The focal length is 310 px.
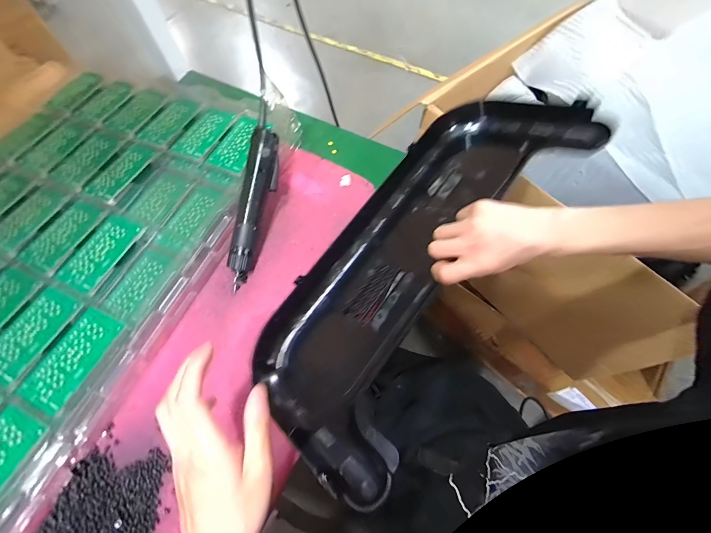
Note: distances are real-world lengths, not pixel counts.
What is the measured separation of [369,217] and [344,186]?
7.2 cm

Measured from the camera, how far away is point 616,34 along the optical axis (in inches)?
23.06

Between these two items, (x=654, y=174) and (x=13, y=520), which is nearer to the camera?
(x=13, y=520)

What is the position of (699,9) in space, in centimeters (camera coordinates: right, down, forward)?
(64.1, -47.8, 57.0)

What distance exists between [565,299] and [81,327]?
0.666 metres

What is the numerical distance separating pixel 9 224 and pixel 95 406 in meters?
0.304

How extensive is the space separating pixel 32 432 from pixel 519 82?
944 mm

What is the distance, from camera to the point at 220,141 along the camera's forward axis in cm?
47.6

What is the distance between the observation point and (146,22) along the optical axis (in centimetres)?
51.6

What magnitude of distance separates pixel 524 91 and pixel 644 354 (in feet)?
1.761

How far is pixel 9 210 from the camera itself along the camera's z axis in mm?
437

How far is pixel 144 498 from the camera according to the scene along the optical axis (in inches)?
12.71

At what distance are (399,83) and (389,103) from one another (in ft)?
0.523

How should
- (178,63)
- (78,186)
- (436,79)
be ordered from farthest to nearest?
(436,79)
(178,63)
(78,186)

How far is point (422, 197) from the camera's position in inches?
17.77

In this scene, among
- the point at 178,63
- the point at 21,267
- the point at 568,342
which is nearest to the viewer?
the point at 21,267

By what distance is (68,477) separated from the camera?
32.9 centimetres

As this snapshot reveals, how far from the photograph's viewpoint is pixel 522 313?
0.560 meters

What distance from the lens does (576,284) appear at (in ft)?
1.495

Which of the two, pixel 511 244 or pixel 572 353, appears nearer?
pixel 511 244

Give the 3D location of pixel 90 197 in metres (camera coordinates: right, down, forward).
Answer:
(-0.385, -0.100, 0.445)

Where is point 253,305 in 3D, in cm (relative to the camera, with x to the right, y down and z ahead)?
(-13.9, 5.3, 41.6)

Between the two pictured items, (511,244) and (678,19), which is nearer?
(511,244)
